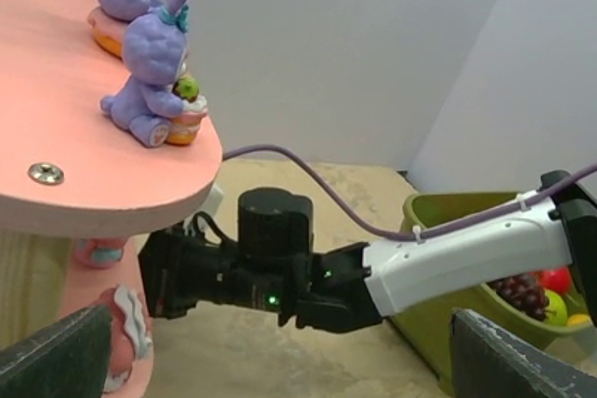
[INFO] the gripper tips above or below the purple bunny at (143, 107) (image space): Below
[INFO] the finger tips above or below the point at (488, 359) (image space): Above
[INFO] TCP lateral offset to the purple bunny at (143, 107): Left: 0.07 m
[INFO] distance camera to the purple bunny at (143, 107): 0.27 m
